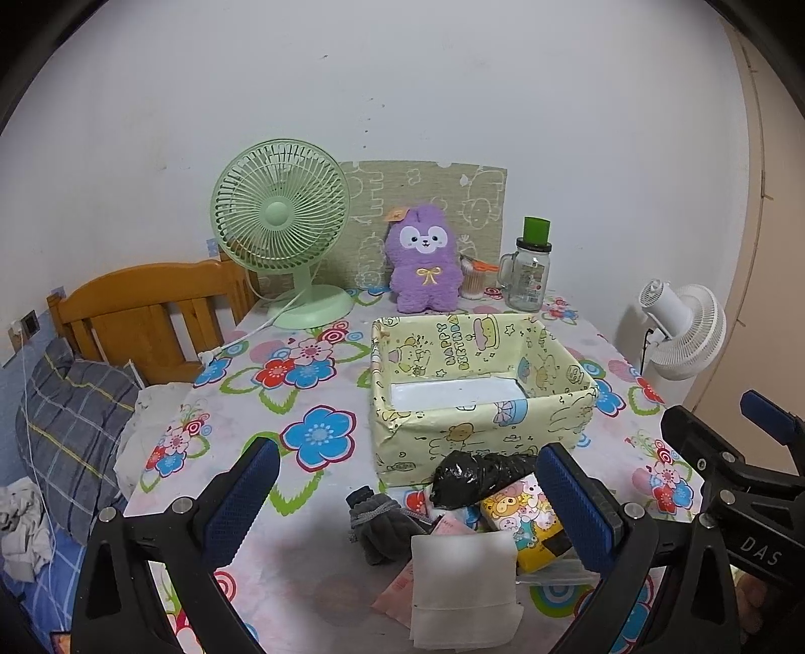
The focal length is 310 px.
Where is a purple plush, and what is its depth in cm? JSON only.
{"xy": [425, 256], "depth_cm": 54.8}
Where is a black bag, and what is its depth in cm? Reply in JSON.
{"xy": [472, 478], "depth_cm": 21.4}
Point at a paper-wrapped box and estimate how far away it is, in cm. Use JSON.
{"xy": [478, 427], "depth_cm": 22.4}
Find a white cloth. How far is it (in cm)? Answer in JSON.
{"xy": [462, 588], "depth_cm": 15.6}
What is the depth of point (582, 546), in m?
0.063
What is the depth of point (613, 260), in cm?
67.8
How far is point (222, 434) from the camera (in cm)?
31.1
